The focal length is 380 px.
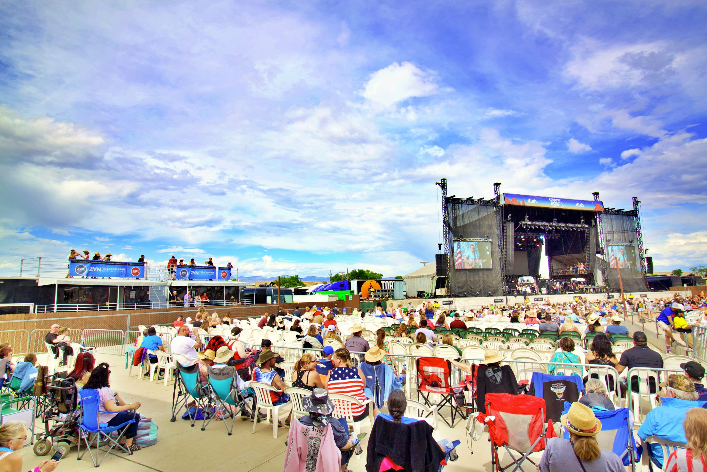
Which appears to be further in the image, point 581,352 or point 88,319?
point 88,319

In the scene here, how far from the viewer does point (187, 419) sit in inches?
223

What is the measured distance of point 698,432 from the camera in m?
2.48

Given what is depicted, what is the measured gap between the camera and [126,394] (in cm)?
702

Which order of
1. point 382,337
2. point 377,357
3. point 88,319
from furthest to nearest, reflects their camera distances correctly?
point 88,319
point 382,337
point 377,357

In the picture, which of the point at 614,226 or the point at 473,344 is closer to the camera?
the point at 473,344

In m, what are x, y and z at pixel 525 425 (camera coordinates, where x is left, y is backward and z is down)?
(-1.52, -3.36, 1.68)

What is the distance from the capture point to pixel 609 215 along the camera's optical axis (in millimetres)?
41625

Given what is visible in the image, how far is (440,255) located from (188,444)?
31.1 meters

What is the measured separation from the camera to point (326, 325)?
37.8 ft

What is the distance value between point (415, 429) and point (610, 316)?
14.0m

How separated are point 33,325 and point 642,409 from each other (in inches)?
617

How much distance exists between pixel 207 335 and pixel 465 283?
92.9ft

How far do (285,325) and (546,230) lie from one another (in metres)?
37.1

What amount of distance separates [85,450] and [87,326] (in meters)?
11.2

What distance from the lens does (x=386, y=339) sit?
8.62 meters

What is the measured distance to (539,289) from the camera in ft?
141

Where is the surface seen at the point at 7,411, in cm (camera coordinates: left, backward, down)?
(440, -484, 223)

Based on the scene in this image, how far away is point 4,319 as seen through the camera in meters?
11.7

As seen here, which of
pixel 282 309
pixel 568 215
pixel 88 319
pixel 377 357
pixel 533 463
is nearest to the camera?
pixel 533 463

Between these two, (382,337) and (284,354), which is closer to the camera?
(382,337)

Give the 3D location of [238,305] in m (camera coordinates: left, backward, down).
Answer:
(6.96, -23.02, 4.21)

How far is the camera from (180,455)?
4.38 metres
